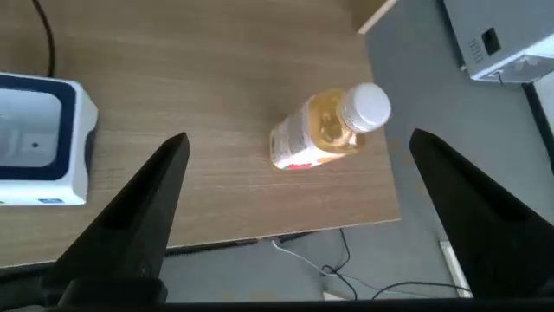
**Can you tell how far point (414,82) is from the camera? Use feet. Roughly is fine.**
6 feet

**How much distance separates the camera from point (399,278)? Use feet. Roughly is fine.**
4 feet

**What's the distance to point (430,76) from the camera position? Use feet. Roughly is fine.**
6 feet

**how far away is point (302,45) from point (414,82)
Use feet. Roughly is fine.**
5 feet

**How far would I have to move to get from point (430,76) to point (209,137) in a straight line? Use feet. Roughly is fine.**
6 feet

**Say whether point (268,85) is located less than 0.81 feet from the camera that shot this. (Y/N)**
N

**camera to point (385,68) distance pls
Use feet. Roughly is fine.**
5 feet

